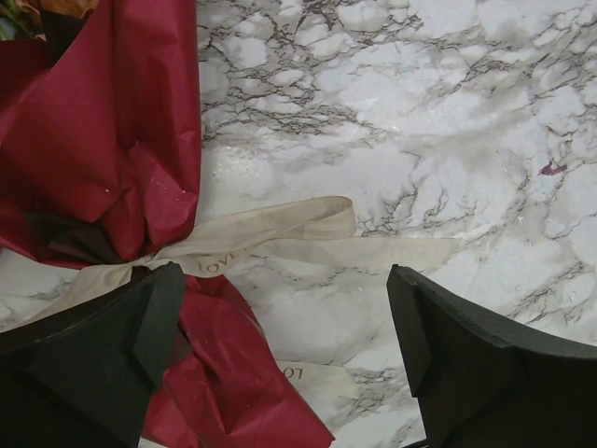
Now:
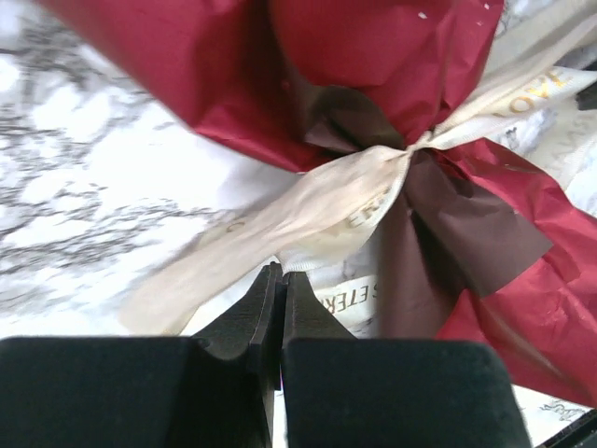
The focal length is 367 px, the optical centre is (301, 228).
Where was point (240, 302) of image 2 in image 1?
on the gripper
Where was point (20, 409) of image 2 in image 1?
on the gripper
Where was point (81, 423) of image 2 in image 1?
on the gripper
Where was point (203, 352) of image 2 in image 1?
on the gripper
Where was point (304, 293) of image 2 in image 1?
on the gripper
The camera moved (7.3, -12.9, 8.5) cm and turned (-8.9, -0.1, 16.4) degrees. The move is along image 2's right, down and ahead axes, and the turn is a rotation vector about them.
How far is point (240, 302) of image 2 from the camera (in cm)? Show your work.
In image 1: it moves with the camera, so can't triangulate
Depth ≈ 10.0 cm
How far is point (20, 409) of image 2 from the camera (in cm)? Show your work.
In image 1: it moves with the camera, so can't triangulate
Depth ≈ 3.0 cm
